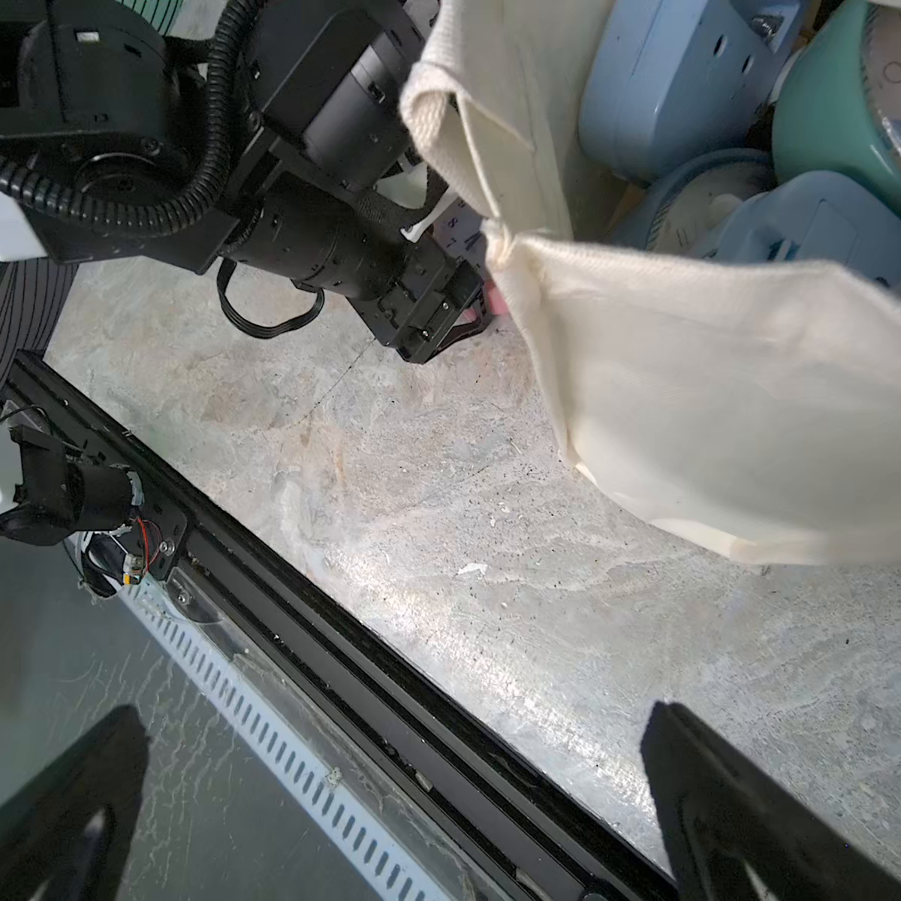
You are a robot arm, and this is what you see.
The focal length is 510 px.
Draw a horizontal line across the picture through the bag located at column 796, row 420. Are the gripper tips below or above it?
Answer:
below
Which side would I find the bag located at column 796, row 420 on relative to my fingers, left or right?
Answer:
right
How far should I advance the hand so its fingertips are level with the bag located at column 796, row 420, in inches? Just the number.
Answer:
1.9
